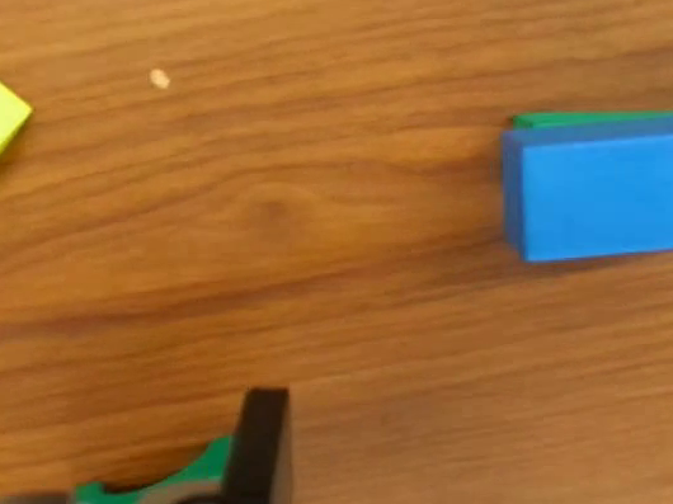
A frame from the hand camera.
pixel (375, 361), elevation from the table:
0 cm
